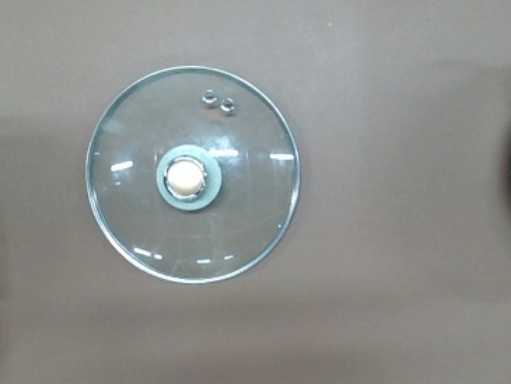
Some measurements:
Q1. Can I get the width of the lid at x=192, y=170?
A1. ~24.1 centimetres

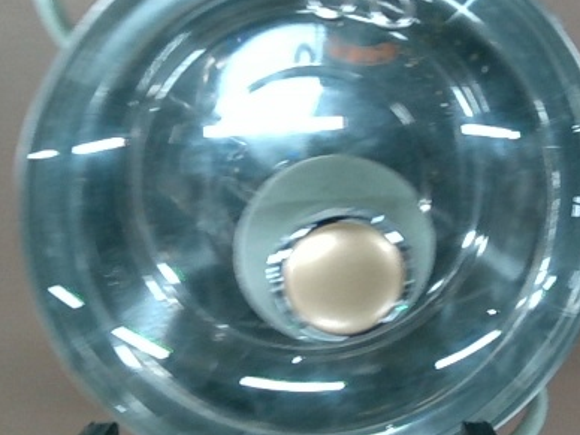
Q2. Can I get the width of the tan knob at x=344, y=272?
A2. ~3.7 centimetres

